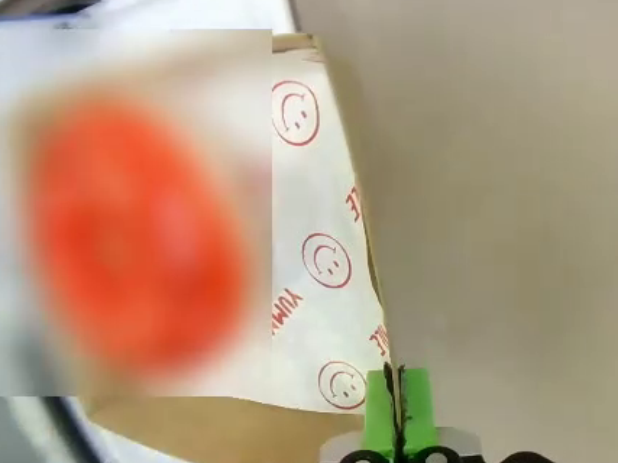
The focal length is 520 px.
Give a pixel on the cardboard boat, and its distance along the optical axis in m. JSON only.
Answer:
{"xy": [326, 255], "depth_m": 0.152}

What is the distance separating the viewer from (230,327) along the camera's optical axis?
152 millimetres

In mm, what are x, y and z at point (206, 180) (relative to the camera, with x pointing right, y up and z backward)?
(-29, 14, -145)

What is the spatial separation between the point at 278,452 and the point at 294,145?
10.5cm

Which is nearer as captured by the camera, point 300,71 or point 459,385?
point 300,71

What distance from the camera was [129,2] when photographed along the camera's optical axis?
13.16 inches

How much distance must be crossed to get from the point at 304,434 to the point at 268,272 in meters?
0.062

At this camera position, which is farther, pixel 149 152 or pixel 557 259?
pixel 557 259

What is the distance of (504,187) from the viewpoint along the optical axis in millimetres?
358

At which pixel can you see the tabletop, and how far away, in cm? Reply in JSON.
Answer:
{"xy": [500, 113], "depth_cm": 34.0}

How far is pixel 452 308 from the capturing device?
15.72 inches

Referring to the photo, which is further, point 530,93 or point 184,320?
point 530,93

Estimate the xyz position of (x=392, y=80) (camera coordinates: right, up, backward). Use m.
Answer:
(0.056, 0.104, -0.346)

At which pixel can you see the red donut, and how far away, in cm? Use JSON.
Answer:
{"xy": [130, 233], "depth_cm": 14.7}

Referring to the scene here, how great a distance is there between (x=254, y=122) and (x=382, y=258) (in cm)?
26.5

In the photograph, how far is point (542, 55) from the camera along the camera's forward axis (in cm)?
32.0

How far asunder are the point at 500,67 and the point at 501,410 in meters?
0.292

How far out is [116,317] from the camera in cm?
15.3

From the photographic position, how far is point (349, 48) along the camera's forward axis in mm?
344

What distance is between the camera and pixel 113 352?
156 mm
